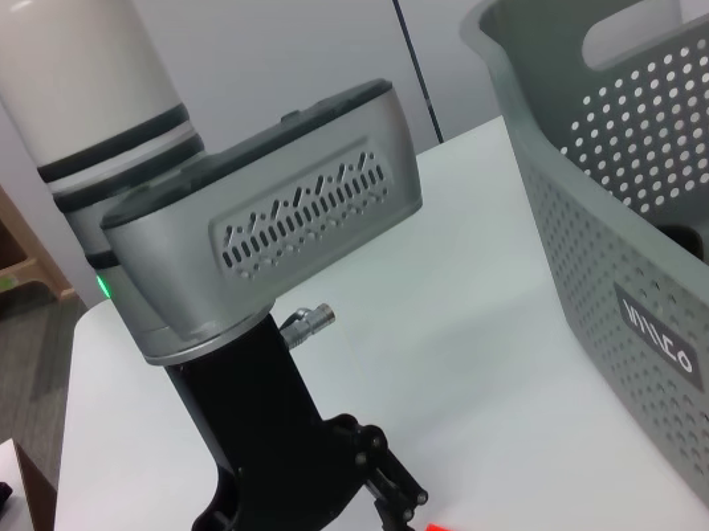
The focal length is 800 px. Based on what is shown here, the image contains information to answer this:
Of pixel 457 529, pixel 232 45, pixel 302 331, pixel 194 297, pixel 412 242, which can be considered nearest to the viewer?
pixel 194 297

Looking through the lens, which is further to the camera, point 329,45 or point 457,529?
point 329,45

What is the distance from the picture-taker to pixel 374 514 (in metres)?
0.423

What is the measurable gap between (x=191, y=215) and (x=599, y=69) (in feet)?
0.934

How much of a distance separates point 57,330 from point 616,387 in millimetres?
2133

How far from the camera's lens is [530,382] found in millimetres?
459

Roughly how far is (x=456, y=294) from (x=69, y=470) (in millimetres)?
293

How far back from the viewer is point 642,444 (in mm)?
398

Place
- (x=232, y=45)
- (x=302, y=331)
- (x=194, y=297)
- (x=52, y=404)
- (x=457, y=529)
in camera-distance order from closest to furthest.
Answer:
(x=194, y=297) < (x=302, y=331) < (x=457, y=529) < (x=232, y=45) < (x=52, y=404)

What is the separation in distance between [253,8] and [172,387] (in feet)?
1.090

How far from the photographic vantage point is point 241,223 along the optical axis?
25.9cm

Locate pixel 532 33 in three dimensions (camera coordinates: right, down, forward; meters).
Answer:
(0.092, -0.120, 0.423)

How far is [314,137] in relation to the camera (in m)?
0.264

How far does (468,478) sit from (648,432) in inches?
3.68

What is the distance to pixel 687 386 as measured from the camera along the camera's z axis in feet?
1.003

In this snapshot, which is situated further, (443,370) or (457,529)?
(443,370)

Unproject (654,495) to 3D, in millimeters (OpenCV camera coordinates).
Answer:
(138, 107, 373)

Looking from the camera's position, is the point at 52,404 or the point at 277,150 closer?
the point at 277,150

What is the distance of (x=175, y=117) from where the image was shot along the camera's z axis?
278mm

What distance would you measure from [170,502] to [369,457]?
0.193 metres

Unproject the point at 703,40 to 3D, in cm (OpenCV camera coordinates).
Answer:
(19.5, -12.6, 45.8)

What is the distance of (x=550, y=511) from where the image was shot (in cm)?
38.6

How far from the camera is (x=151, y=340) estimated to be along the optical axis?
0.285 meters
